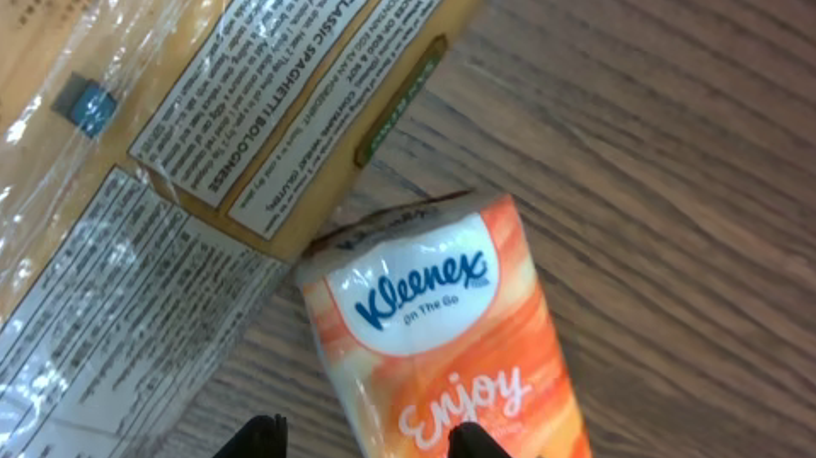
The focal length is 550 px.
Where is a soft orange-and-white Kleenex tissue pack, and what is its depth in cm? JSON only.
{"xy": [418, 281], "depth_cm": 11.5}
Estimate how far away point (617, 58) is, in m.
0.148
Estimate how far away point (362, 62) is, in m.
0.108
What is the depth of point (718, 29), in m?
0.151
